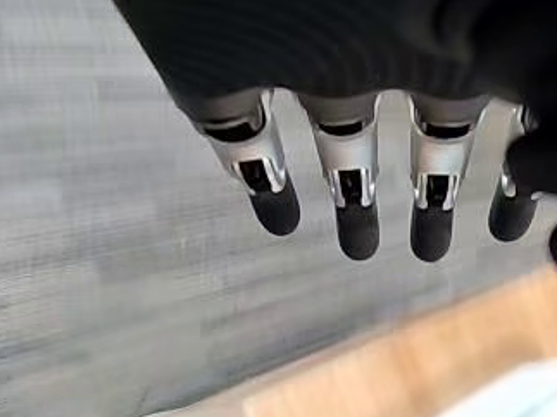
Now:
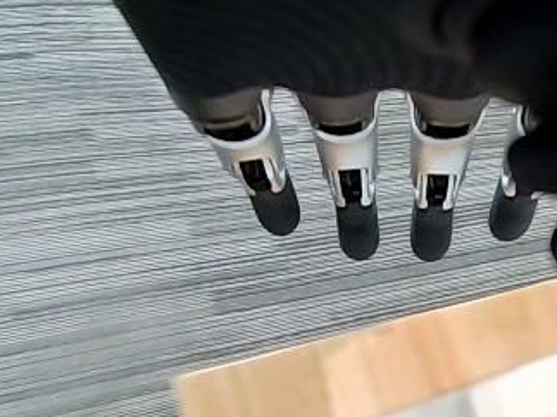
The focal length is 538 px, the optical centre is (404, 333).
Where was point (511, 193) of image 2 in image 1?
on the gripper
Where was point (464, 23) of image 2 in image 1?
on the gripper
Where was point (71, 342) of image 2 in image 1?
out of view
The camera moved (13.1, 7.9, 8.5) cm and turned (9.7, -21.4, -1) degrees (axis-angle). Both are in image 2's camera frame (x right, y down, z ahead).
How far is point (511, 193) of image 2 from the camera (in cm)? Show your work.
Same point in image 1: it moves with the camera, so can't triangulate
Estimated depth ≈ 15.1 cm
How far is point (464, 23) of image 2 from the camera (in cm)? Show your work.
Same point in image 1: it moves with the camera, so can't triangulate
Estimated depth ≈ 5.7 cm
